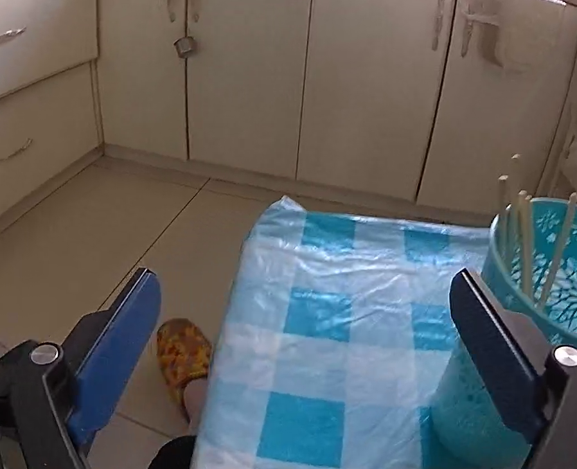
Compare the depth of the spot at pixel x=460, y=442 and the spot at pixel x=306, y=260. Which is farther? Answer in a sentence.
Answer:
Comparing the spot at pixel x=460, y=442 with the spot at pixel x=306, y=260, the object at greater depth is the spot at pixel x=306, y=260.
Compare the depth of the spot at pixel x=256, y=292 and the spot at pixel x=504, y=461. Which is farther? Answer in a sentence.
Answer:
Comparing the spot at pixel x=256, y=292 with the spot at pixel x=504, y=461, the object at greater depth is the spot at pixel x=256, y=292.
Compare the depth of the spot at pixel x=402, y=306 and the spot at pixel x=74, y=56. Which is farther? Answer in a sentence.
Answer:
Comparing the spot at pixel x=402, y=306 with the spot at pixel x=74, y=56, the object at greater depth is the spot at pixel x=74, y=56.
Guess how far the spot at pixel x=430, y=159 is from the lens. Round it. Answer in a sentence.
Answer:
The spot at pixel x=430, y=159 lies at roughly 104 centimetres from the camera.
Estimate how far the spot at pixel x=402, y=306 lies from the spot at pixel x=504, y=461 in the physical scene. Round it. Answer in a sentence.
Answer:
The Euclidean distance from the spot at pixel x=504, y=461 to the spot at pixel x=402, y=306 measures 18 centimetres.
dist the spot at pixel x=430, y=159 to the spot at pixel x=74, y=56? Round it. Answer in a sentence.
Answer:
A string stretched from the spot at pixel x=430, y=159 to the spot at pixel x=74, y=56 would measure 112 centimetres.
